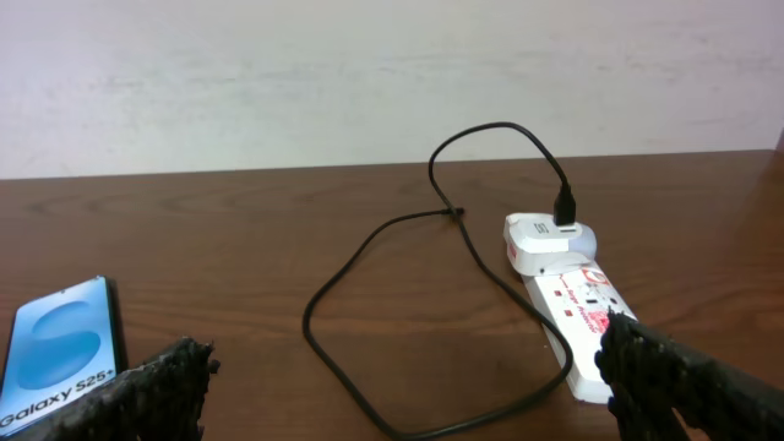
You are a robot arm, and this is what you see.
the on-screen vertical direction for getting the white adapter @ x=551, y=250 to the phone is down
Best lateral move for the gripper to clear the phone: right.
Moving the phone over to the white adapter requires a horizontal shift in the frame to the right.
